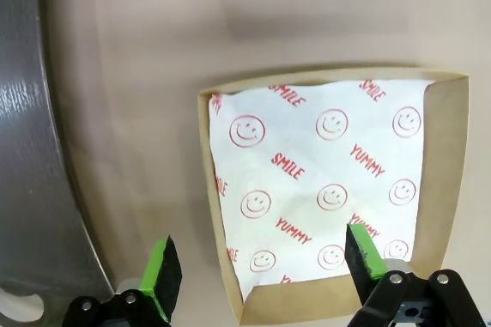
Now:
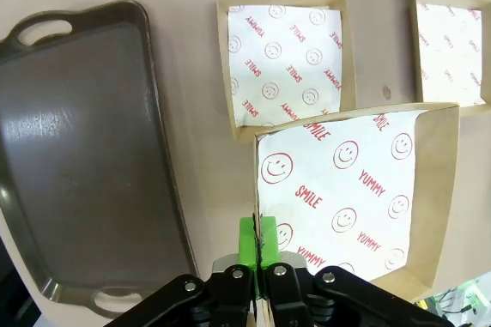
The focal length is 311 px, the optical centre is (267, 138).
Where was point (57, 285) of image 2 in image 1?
out of view
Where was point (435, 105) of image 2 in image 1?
moved
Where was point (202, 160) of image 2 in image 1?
[115, 30]
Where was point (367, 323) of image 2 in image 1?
on the gripper
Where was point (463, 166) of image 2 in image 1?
out of view
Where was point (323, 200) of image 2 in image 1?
moved
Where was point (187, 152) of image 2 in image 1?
[90, 16]
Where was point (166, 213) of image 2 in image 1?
[52, 148]
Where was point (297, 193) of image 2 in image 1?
moved
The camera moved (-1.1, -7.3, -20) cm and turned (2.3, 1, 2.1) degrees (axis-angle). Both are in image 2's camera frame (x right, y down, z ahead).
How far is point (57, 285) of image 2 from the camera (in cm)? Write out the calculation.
In image 1: out of view, so can't triangulate
Depth: about 37.6 cm
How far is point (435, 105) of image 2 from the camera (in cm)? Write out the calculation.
In image 1: it moved, so can't triangulate
Depth: about 16.4 cm
